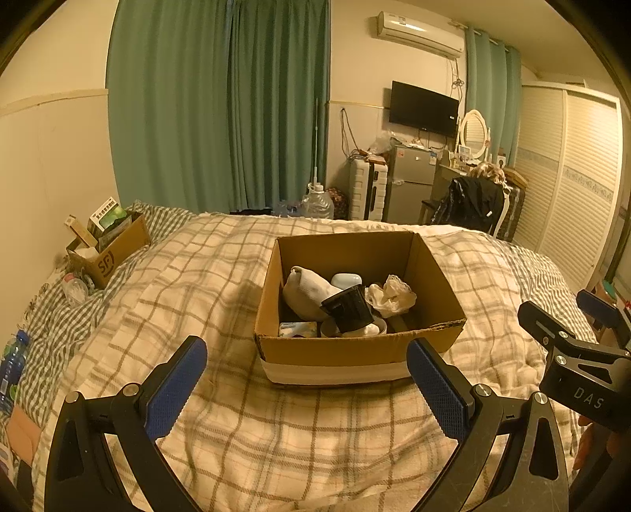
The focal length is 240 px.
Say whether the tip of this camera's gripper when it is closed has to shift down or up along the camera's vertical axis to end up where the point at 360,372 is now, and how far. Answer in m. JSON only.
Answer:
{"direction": "down", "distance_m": 0.074}

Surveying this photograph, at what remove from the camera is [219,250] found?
463 millimetres

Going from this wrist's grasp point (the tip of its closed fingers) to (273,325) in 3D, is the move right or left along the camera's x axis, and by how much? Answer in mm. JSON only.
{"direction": "left", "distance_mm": 40}

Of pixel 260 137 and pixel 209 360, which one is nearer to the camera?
pixel 209 360

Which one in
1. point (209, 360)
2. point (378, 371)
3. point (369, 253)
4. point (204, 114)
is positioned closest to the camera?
point (378, 371)

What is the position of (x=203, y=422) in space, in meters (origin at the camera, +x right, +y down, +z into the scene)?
(-0.119, 0.176, 0.221)

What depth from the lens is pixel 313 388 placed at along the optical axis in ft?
0.899

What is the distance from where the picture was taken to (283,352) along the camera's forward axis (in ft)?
0.720

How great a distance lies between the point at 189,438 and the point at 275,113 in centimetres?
237.5

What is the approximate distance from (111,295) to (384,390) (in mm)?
490

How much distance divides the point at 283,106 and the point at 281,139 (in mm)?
336

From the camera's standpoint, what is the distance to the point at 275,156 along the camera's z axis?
214.6 centimetres

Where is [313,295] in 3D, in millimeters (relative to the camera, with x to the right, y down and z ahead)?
(10, 33, 316)

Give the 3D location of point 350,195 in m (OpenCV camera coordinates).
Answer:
(0.389, -0.656, 2.048)

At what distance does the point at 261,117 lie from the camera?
193.8 centimetres

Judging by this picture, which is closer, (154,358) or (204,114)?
(154,358)

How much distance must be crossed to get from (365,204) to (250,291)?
68.41 inches

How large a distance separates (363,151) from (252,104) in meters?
1.126

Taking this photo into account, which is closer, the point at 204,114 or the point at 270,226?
the point at 270,226

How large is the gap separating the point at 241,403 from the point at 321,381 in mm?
102

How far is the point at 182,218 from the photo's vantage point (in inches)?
24.33

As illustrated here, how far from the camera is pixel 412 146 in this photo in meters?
1.720

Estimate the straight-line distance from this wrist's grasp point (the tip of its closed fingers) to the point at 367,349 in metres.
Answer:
0.108

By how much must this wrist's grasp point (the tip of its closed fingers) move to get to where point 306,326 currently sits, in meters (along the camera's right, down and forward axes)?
(0.001, 0.042, 0.188)

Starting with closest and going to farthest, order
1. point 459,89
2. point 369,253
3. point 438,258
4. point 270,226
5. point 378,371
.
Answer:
point 378,371, point 369,253, point 438,258, point 270,226, point 459,89

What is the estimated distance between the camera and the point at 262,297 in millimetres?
255

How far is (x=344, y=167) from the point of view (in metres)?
2.152
